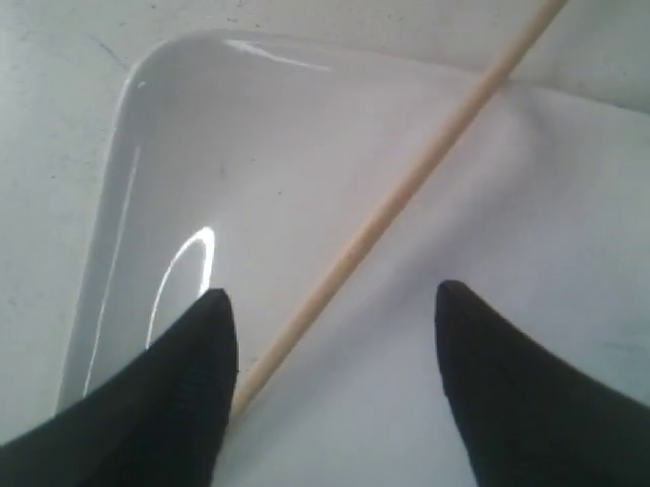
1. In this picture, how far from the camera is the plate at pixel <306, 152>, in meters?
0.200 m.
2. The spot at <62, 446> and the spot at <432, 303>: which of them is farther from the lens?
The spot at <432, 303>.
3. Depth to the spot at <336, 277>, please. Give it in meters.
0.187 m.
4. What's the depth of the spot at <154, 208> in this frame, in meters?
0.214 m.
5. From the camera's point of view, is the spot at <330, 338> more than 0.4 m away? Yes or no?
No.
